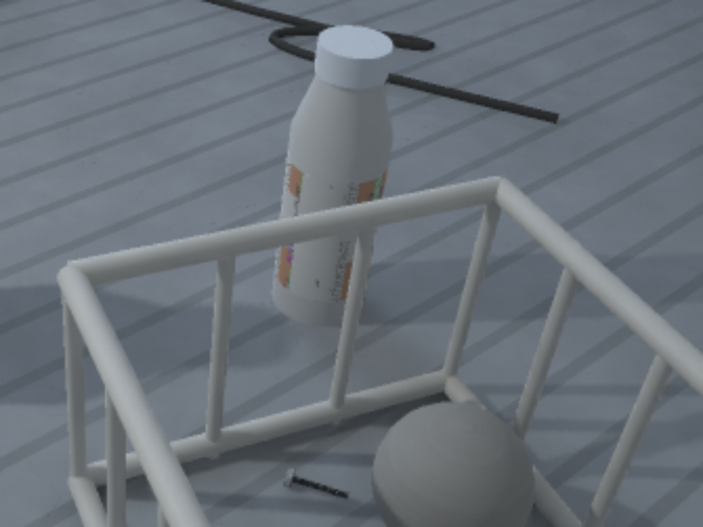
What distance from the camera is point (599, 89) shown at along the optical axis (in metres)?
0.708

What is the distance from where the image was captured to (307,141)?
427 mm

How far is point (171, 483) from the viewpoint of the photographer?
255mm

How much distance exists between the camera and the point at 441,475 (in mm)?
351
